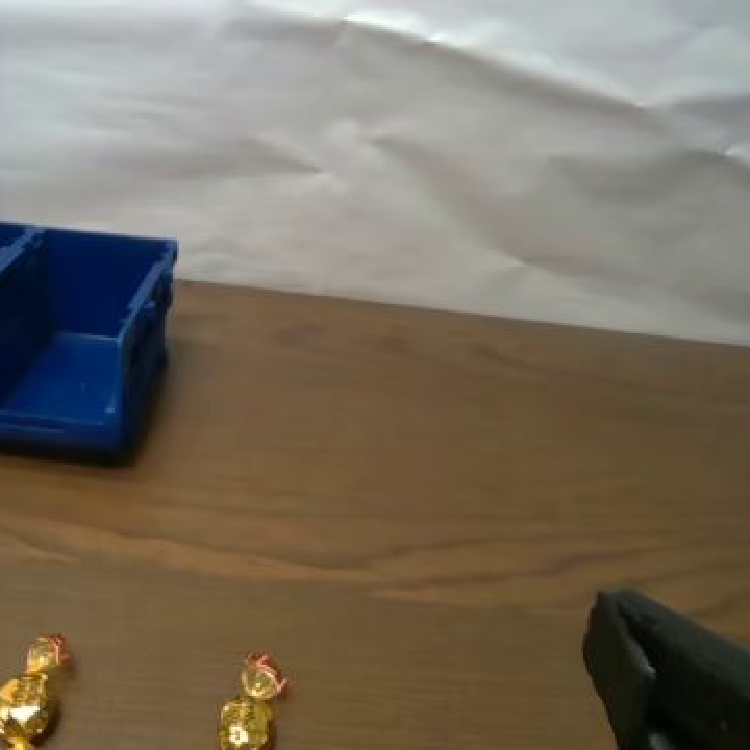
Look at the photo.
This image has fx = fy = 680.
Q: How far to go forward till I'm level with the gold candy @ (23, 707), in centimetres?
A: 8.5
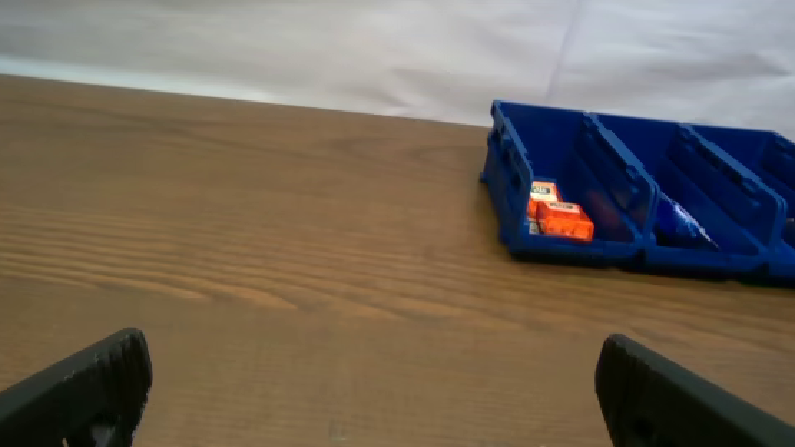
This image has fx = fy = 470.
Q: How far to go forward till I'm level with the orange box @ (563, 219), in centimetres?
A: 26.1
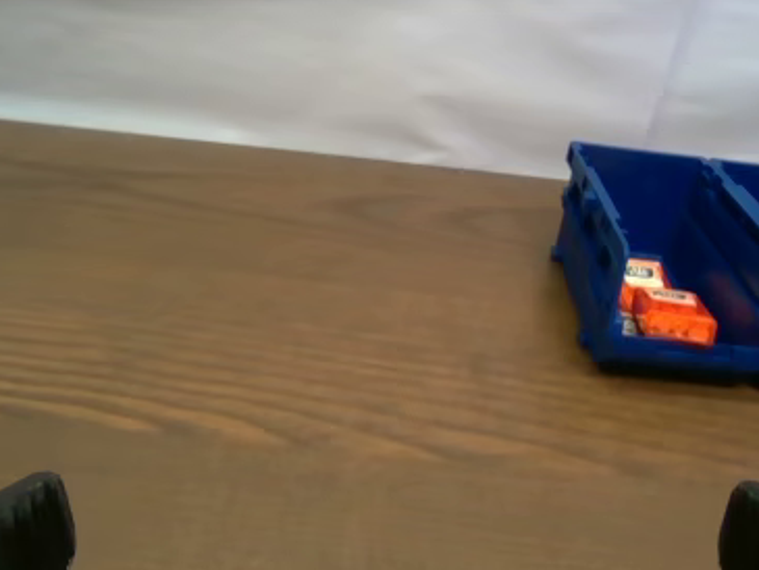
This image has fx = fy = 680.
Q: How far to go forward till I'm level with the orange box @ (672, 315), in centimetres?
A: 26.1
